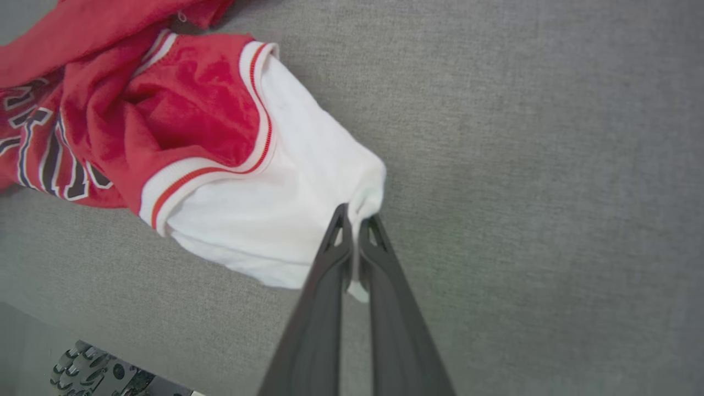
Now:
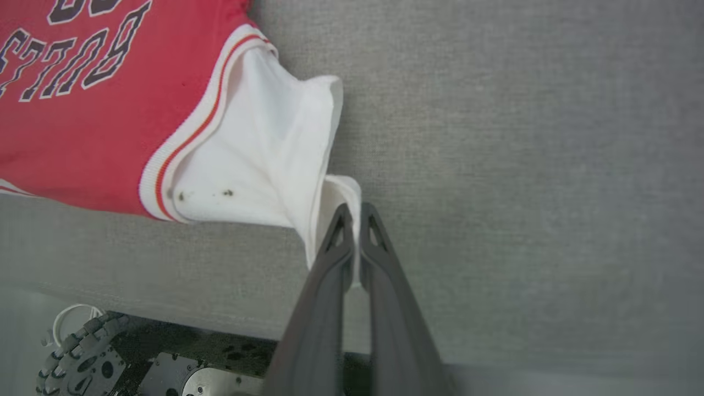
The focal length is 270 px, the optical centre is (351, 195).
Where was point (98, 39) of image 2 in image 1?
hidden
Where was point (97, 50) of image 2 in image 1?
hidden
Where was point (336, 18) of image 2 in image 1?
[405, 187]
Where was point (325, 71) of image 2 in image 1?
hidden
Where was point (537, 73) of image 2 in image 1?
[595, 294]
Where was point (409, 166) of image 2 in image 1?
[454, 352]
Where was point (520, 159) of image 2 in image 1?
[558, 370]
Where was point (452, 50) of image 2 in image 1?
[518, 252]
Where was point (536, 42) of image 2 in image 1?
[602, 262]
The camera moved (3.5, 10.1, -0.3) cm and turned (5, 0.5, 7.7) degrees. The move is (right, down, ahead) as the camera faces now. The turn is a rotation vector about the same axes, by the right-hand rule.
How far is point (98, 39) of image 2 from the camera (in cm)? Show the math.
In image 1: hidden, so can't triangulate
Depth ≈ 17.2 cm
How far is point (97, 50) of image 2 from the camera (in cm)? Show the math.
In image 1: hidden, so can't triangulate
Depth ≈ 16.9 cm
